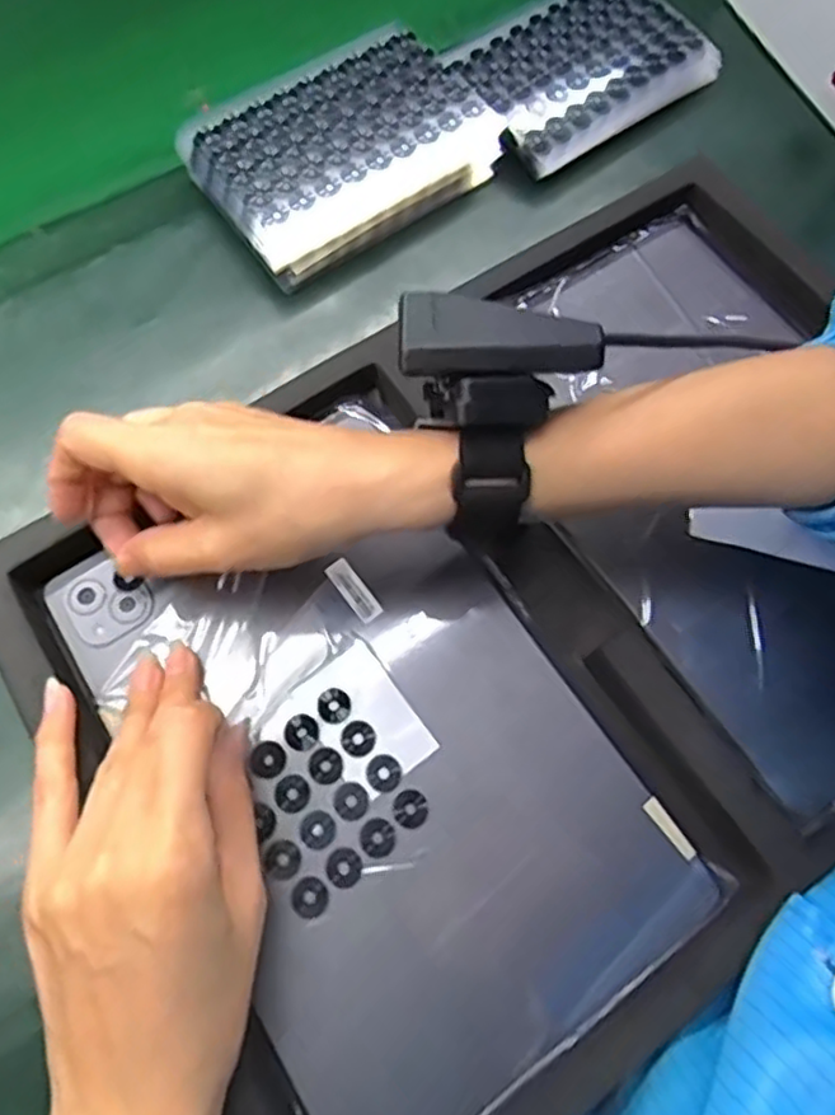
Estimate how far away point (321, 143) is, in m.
0.429
